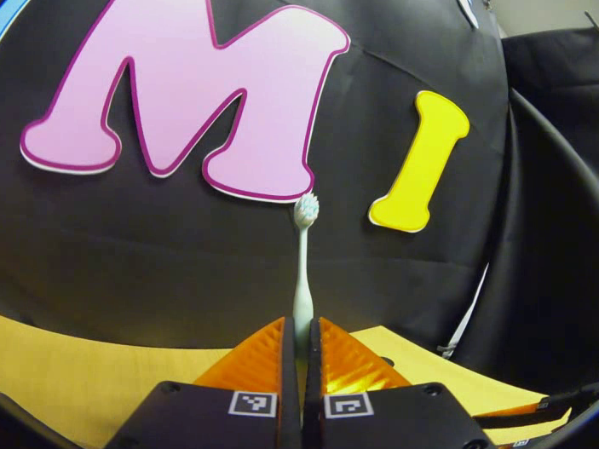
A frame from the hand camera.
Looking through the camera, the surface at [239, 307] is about 0.371 metres away.
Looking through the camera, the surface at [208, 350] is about 0.389 metres away.
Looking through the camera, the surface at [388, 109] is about 0.381 metres away.
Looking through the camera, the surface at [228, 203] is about 0.312 metres away.
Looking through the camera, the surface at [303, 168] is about 0.344 metres away.
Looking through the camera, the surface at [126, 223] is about 0.259 metres away.
